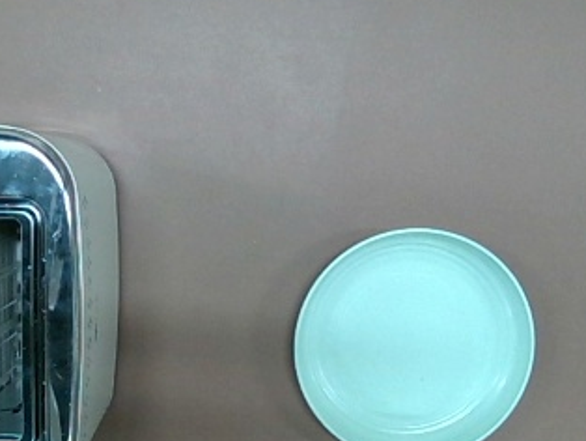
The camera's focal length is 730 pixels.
Judging from the image, how far is the point at (267,170) from the point at (297,40)? (Unit: mm) Number only. 109
What distance is the point at (297,40) from the camera at? (Unit: mm) Number only. 605
Range to the point at (204,335)? (Unit: mm) Number only. 615
What's the depth of the point at (140,15) in this frame? (Unit: mm) Number only. 591
Depth of the point at (144,299) from the viewer? (Unit: mm) Number only. 608
Along the viewing direction, how far away is the point at (366,398)? (Unit: mm) Number only. 625
I want to know how far the point at (443,258) is from the camera. (Unit: mm) Number only. 622
